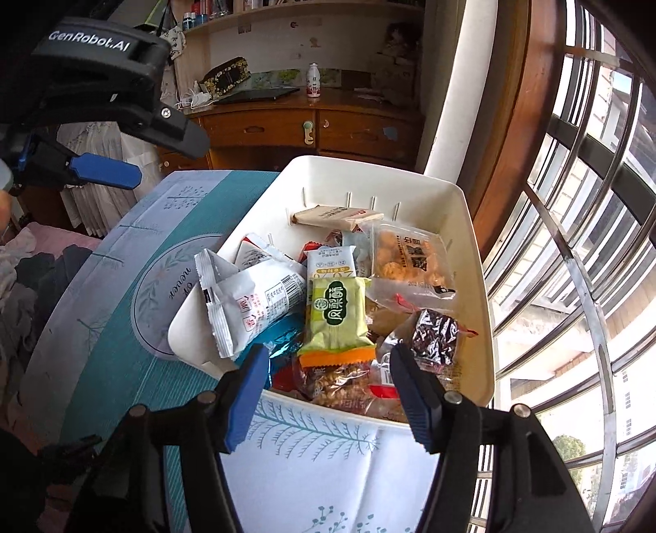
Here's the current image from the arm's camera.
Which object lies further away from the lens, the brown packet @ (336, 215) or the cream plastic bin @ (469, 256)?
A: the brown packet B: the cream plastic bin
A
Which object lies further away from the lens, the spot at (209, 93) or the spot at (472, 362)?
A: the spot at (209, 93) B: the spot at (472, 362)
A
Which object lies further away from the lens, the spot at (309, 169) or the green packet @ (336, 315)?
A: the green packet @ (336, 315) B: the spot at (309, 169)
B
